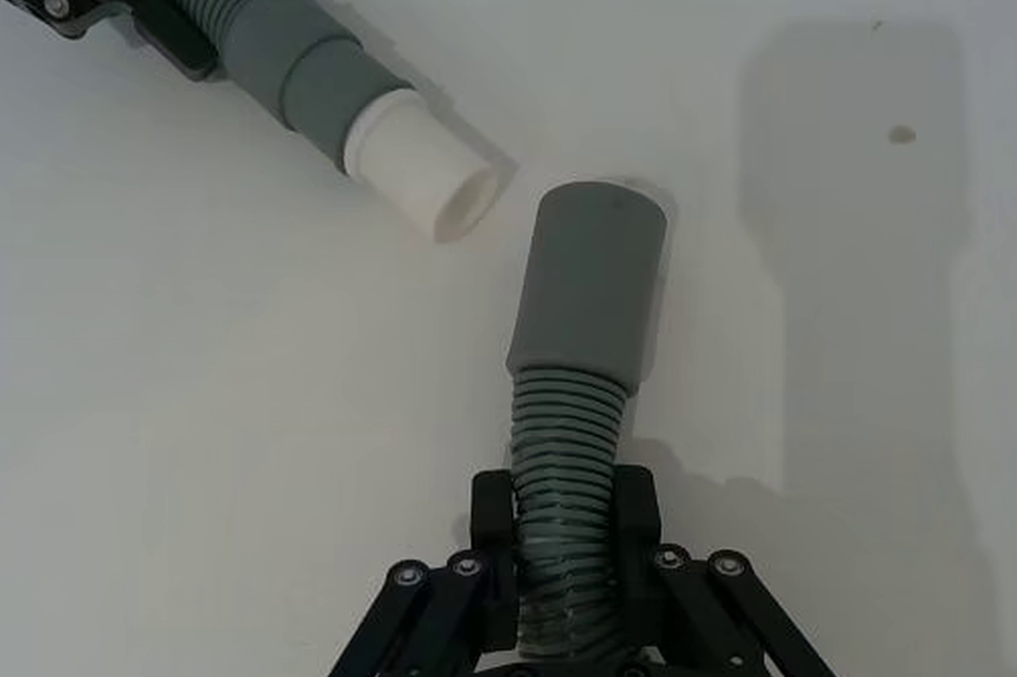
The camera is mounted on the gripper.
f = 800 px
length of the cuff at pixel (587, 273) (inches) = 1.6
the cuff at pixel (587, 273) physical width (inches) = 1.1
